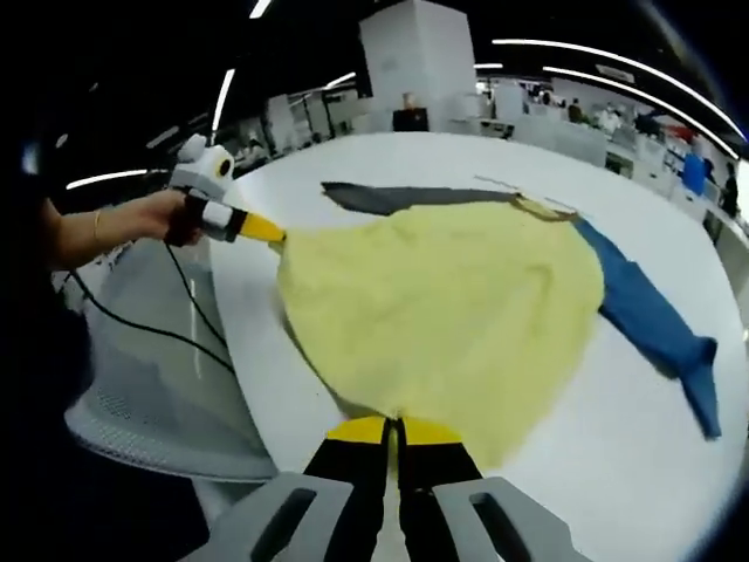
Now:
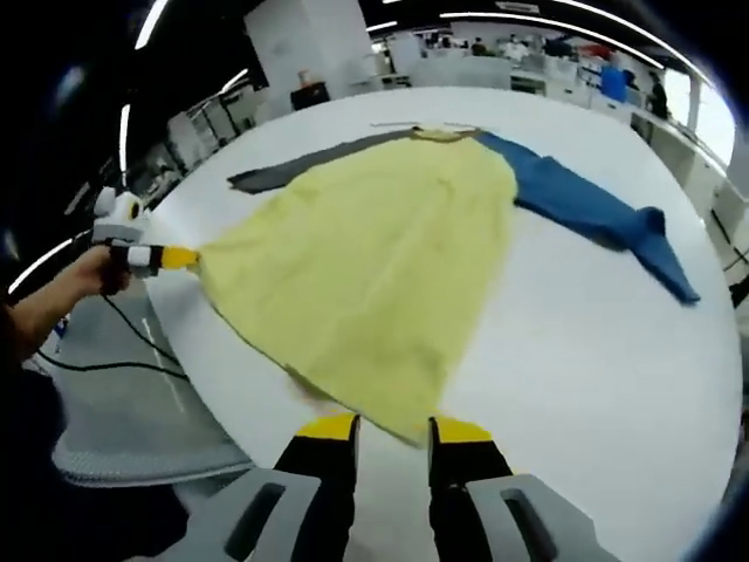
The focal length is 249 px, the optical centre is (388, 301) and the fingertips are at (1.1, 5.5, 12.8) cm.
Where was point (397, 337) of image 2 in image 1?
[472, 414]
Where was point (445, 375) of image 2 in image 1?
[505, 458]
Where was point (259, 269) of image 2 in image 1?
[342, 295]
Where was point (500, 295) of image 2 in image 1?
[566, 399]
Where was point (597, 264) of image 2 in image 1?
[650, 388]
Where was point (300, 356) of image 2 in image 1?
[373, 402]
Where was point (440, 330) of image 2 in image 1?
[511, 418]
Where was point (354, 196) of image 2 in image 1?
[453, 253]
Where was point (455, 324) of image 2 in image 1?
[525, 416]
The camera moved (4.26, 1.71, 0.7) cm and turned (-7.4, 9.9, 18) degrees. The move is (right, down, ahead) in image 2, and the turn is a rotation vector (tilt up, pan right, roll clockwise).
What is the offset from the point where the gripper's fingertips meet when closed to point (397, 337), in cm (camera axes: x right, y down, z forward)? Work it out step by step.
In image 1: (472, 414)
Lens distortion: too large to triangulate
Depth: about 16.3 cm
Right of the camera = (x - centre x) * depth / focal length = (397 - 388) * 16.3 / 249 = 0.6 cm
Down from the camera = (y - centre y) * depth / focal length = (337 - 301) * 16.3 / 249 = 2.4 cm
From the fingertips = (right, down, depth) - fingertips = (0.6, 2.4, 16.3) - (1.1, 5.5, 12.8) = (-0.5, -3.1, 3.5) cm
Between the fingers? no
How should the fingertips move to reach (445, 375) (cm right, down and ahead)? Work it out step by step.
In image 1: (505, 458)
Lens distortion: too large to triangulate
Depth: about 14.2 cm
Right of the camera: about 3.4 cm
Down from the camera: about 4.4 cm
From the fingertips = (right, down, depth) - fingertips = (3.4, 4.4, 14.2) - (1.1, 5.5, 12.8) = (2.3, -1.1, 1.4) cm
Between the fingers? maybe
